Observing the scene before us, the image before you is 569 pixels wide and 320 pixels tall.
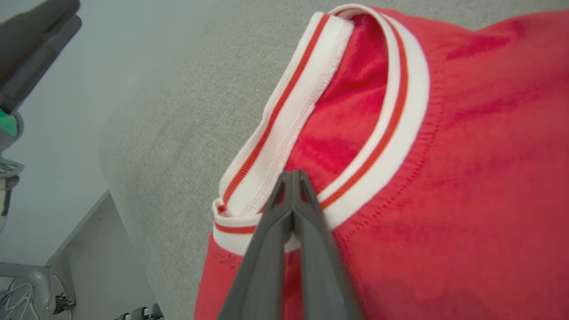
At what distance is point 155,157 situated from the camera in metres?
0.223

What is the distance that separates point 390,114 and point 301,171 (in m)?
0.043

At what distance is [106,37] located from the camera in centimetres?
56.3

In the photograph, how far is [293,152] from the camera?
110mm

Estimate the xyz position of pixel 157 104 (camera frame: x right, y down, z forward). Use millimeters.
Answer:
(-161, -72, 275)

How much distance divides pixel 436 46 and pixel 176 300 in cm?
20.8

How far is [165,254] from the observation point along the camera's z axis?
166 millimetres

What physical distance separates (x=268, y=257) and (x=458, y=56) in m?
0.112

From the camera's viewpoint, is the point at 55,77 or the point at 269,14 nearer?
the point at 269,14

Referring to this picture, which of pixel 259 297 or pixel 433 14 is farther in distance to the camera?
pixel 433 14

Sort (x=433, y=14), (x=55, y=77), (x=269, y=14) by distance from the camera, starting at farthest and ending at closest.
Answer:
(x=55, y=77), (x=269, y=14), (x=433, y=14)

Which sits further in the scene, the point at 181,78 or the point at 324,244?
the point at 181,78

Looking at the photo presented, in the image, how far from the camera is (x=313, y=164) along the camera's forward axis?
10.4 centimetres

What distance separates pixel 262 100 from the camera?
0.176 m

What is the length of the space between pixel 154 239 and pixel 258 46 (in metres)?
0.205

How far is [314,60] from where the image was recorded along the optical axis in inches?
4.36

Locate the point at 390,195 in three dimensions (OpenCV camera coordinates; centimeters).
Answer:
(4.1, 1.4, 8.5)

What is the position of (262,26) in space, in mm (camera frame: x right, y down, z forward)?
(-24, -150, 244)

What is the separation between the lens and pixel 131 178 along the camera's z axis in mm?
238

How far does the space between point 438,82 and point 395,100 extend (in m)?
0.020

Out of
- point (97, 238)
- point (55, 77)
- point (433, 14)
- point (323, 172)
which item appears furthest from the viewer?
point (97, 238)

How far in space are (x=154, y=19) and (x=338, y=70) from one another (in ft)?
2.340

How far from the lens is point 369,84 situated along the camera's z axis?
107 millimetres
